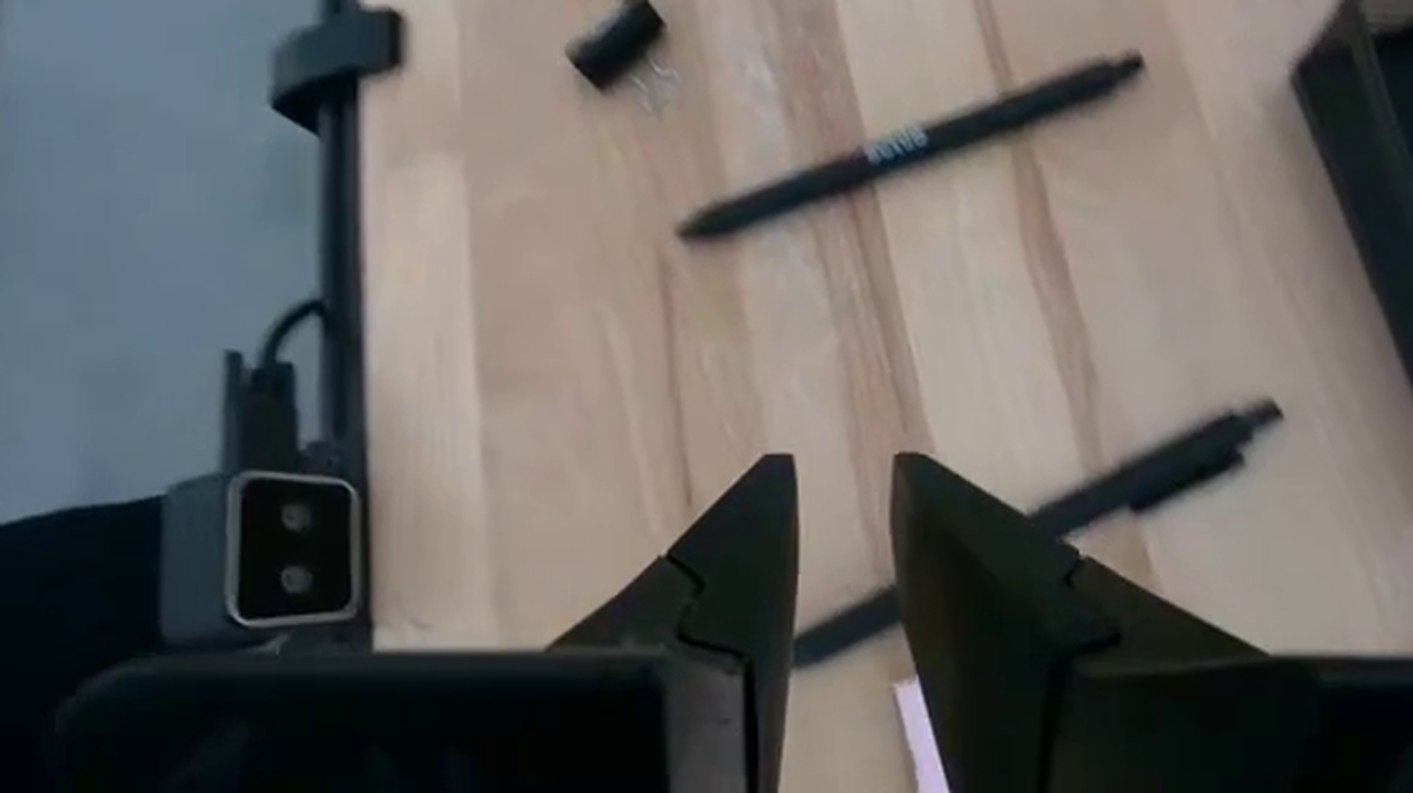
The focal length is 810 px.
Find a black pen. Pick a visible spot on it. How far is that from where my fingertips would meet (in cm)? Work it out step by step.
Where the fingertips would meet: at (840, 485), depth ~ 10.9 cm
Black pen: at (939, 139), depth ~ 24.0 cm
Forward = object depth - fingertip depth = 24.0 - 10.9 = 13.1 cm
Right of the fingertips ~ 4.2 cm
Down from the fingertips ~ -8.0 cm
Total distance = sqrt(forward**2 + right**2 + down**2) = sqrt(13.1**2 + 4.2**2 + (-8.0)**2) = 15.9 cm
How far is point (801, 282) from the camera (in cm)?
24.7
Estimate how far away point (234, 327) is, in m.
1.41
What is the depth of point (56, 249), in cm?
158.2
